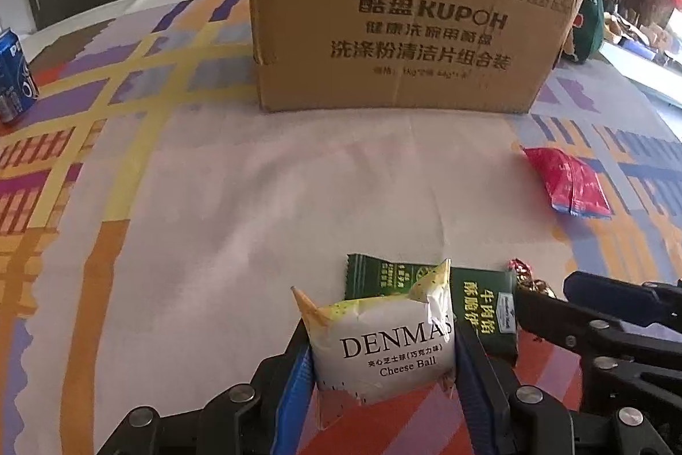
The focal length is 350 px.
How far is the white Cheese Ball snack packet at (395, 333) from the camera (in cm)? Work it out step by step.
True span ≈ 4.4 cm
Edges: (311, 349), (452, 323)
Span in the image = √((452 − 311)² + (349 − 323)²) = 143 px
Distance = focal length × true span ÷ span in the image = 350 × 4.4 ÷ 143 = 10.8 cm
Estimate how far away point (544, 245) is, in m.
0.209
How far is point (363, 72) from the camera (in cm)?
22.8
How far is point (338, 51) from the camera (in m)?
0.209
